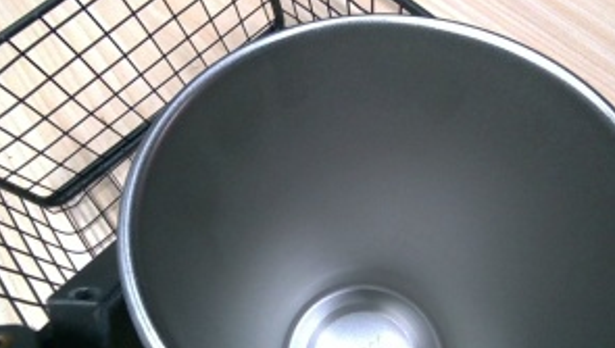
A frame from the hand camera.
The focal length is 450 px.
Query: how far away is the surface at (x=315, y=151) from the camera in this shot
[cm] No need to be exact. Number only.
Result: 10
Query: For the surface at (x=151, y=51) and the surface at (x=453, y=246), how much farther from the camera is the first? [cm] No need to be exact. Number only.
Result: 15
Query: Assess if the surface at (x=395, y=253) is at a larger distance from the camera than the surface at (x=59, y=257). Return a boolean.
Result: false
